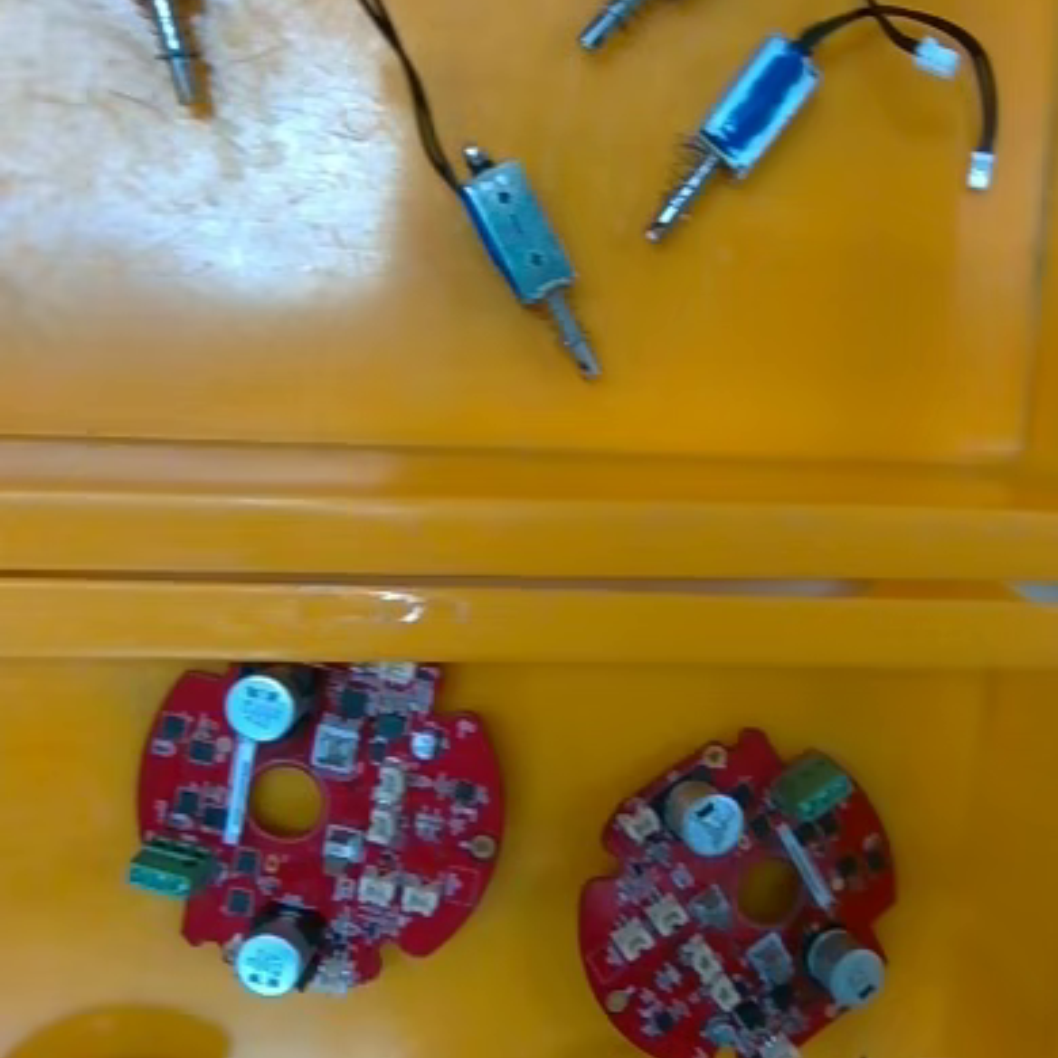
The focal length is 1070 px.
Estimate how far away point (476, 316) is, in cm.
25.5
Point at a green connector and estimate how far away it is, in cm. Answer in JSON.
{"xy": [161, 869], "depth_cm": 25.2}
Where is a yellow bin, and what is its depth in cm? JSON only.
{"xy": [1043, 815], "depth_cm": 27.1}
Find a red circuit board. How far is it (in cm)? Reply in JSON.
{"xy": [440, 796], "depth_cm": 26.3}
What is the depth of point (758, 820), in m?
0.29
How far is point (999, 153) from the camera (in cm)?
26.6
